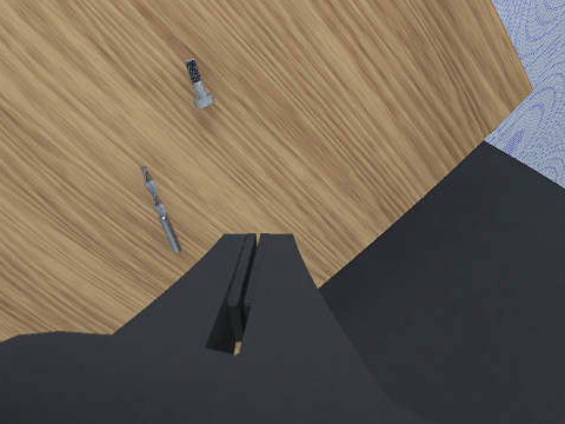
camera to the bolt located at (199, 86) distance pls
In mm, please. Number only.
326
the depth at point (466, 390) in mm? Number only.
487
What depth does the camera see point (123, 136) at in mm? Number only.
346
